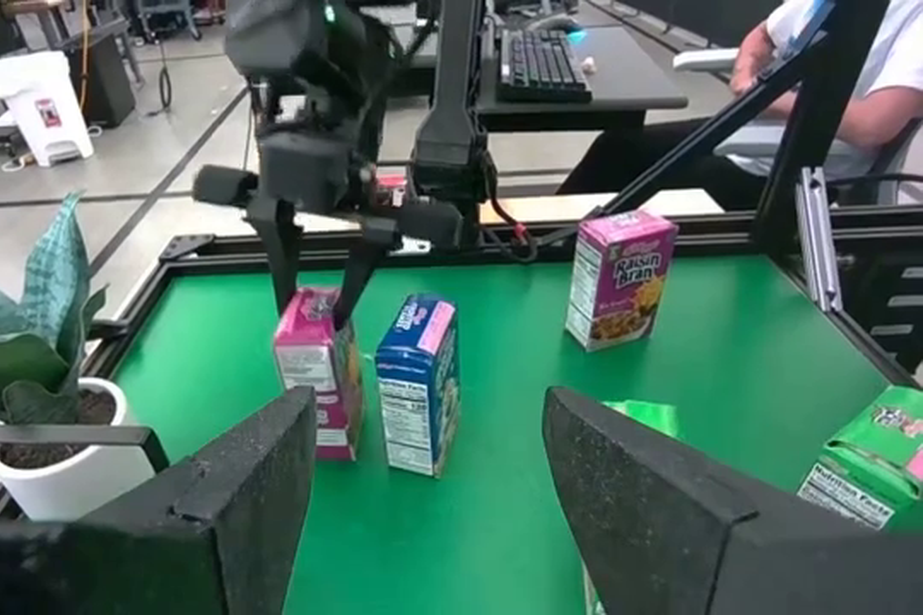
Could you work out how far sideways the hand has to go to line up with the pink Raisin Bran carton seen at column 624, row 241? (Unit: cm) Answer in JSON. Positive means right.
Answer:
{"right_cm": 19.4}
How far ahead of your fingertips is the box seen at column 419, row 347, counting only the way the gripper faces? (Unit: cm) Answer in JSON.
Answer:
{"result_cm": 23.9}
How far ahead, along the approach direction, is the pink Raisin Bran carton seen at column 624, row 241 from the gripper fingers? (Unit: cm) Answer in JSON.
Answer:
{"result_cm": 36.2}
